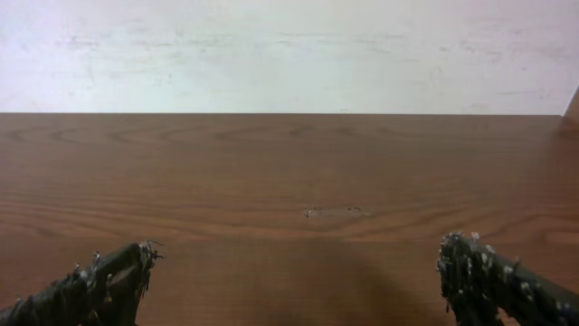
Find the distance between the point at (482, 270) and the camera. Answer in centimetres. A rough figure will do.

Roughly 7 cm.

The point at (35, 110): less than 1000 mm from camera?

Yes.

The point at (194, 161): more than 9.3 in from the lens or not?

Yes.

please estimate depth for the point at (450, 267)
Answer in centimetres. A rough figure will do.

Looks like 9 cm.

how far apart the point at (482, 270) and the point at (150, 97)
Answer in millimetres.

About 645 mm.

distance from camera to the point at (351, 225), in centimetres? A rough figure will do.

Around 34 cm.

